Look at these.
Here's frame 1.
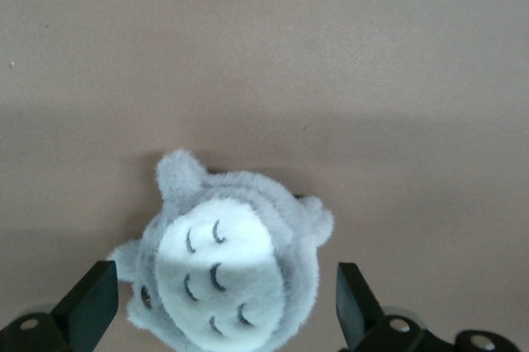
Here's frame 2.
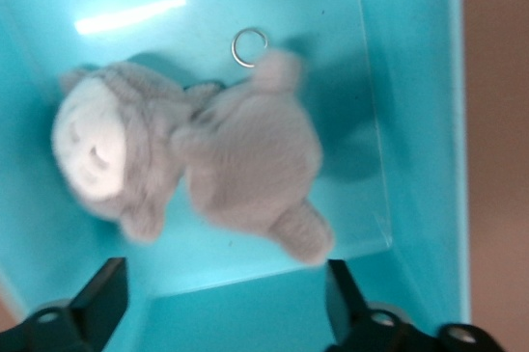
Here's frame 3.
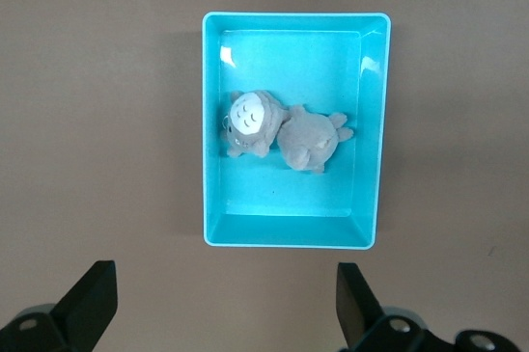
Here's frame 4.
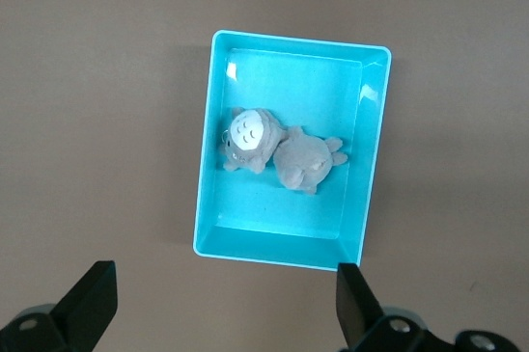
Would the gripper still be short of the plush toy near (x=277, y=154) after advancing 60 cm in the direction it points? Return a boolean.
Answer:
False
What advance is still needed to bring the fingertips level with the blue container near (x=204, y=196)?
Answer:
39.3 cm.
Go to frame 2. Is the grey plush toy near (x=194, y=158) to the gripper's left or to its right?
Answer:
Left.
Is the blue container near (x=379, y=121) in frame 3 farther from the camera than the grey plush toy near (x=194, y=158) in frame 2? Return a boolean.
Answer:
True
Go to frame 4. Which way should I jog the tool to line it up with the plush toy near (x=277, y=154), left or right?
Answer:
Right.
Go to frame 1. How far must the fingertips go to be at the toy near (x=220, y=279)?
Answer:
1.8 cm.
